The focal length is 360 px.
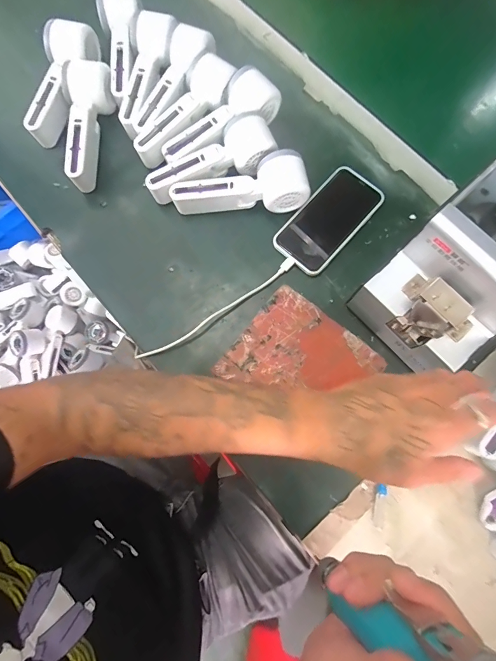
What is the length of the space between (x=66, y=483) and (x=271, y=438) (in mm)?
326

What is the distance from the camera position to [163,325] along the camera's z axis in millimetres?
437

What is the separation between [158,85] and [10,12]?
0.362m

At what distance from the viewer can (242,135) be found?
1.441 ft

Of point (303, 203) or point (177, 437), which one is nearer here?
point (177, 437)

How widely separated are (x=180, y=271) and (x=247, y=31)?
1.229 feet

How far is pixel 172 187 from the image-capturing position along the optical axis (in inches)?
17.33

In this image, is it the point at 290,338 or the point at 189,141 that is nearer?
the point at 290,338

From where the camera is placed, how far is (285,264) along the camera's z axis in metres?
0.450

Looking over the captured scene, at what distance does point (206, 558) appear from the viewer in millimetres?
509

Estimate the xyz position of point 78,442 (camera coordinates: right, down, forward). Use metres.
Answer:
(-0.139, 0.091, 0.292)

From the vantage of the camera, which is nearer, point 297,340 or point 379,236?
point 297,340

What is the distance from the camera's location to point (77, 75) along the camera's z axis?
457 mm

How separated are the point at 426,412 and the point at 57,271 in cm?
90.7

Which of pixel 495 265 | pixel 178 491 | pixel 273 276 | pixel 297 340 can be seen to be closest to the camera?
pixel 495 265

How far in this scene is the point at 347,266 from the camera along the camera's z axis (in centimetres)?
45.6

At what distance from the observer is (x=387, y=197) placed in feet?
1.521

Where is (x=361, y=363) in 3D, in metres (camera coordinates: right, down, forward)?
(0.123, 0.036, 0.388)

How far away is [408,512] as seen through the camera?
1.272 ft

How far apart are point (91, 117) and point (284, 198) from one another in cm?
27.7

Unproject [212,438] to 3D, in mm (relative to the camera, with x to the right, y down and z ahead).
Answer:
(-29, 88, 293)

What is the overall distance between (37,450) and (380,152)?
51.1cm

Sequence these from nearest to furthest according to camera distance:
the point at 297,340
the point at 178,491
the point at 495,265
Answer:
the point at 495,265 → the point at 297,340 → the point at 178,491
